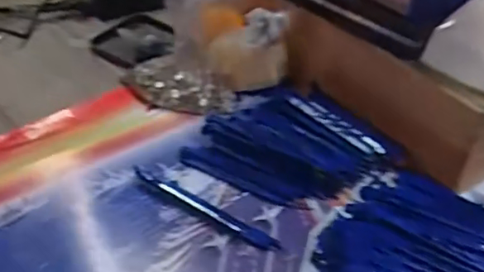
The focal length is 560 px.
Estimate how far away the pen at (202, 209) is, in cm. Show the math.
Edge pixels: (134, 168), (280, 250)
Real size across the view ~ 15.1 cm
Size in the image = sqrt((280 - 134)**2 + (250 - 168)**2) = 167 px
Distance = focal length * real size / size in the image = 560 * 15.1 / 167 = 50.6 cm
